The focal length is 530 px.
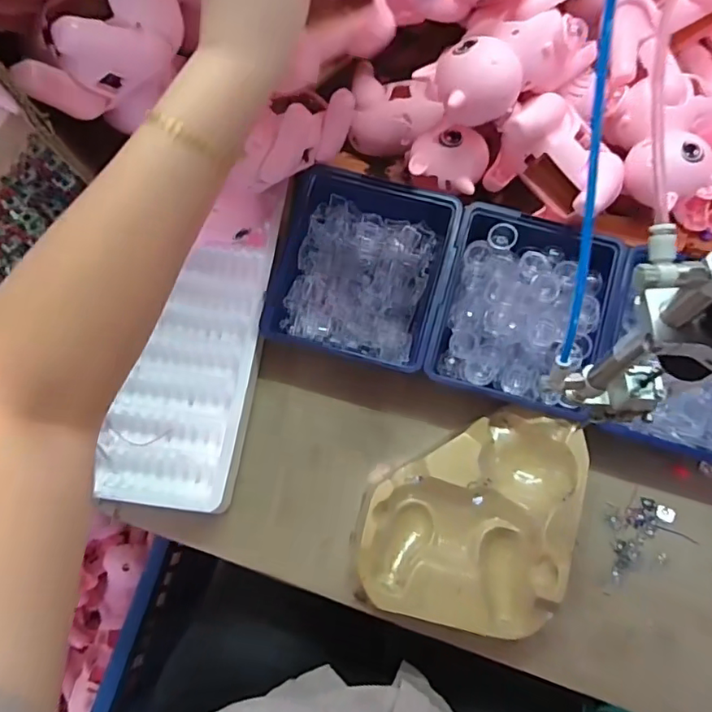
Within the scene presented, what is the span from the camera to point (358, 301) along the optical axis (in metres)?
0.50

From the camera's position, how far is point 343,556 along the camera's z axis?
44.9 cm

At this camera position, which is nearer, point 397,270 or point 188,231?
point 188,231

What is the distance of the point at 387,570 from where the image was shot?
1.415 feet

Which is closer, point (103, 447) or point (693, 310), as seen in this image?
point (693, 310)

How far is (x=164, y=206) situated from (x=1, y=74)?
0.453ft

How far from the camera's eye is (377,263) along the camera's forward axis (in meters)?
0.51

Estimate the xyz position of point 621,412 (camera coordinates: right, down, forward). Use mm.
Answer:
(155, 33, 312)

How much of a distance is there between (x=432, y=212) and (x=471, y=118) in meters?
0.09

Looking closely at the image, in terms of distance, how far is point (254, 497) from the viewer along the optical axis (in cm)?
46.9

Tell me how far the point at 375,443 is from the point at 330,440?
4.0 cm

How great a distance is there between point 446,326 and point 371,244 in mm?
112

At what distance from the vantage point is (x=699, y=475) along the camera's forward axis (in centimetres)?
47.5

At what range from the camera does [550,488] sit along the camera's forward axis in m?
0.43

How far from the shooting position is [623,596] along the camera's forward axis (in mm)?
449

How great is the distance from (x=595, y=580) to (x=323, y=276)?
1.163ft

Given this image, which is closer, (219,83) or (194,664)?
(219,83)

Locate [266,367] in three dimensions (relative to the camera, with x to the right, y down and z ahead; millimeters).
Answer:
(-84, 11, 499)

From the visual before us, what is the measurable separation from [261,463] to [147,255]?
10.25 inches

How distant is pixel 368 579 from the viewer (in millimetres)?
415

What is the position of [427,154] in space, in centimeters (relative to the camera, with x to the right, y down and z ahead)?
(6.2, -17.6, 46.4)

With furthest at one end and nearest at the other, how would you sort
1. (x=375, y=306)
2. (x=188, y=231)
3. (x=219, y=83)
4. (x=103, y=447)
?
(x=375, y=306)
(x=103, y=447)
(x=188, y=231)
(x=219, y=83)

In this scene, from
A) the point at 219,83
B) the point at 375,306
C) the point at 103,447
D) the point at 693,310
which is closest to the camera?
the point at 693,310
